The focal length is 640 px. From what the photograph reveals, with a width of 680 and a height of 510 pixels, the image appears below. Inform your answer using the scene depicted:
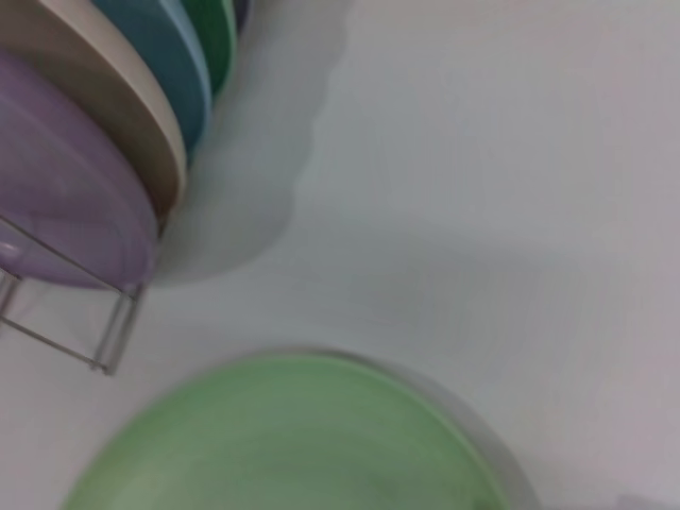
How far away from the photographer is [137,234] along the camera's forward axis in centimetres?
25.8

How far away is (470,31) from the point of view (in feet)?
1.021

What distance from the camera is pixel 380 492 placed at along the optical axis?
240 mm

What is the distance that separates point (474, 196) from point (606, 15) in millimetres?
109

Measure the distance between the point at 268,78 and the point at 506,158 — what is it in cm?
12.9

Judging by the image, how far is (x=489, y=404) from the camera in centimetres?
23.8

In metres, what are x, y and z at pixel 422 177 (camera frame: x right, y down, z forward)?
(0.033, -0.035, 0.284)

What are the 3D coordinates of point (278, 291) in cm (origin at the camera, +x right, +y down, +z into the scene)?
(-3.0, 1.5, 27.8)

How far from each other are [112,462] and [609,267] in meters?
0.212

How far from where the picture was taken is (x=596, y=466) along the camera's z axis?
22.2cm

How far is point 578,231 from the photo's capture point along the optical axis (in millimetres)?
256

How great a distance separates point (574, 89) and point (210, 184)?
0.171 m

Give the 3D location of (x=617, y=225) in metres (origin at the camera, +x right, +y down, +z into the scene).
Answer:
(0.106, -0.012, 0.254)

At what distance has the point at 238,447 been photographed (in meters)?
0.257

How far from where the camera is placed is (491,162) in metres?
0.278

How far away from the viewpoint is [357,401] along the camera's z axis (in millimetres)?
249

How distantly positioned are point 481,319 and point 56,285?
20.2cm

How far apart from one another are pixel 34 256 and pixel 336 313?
0.468ft
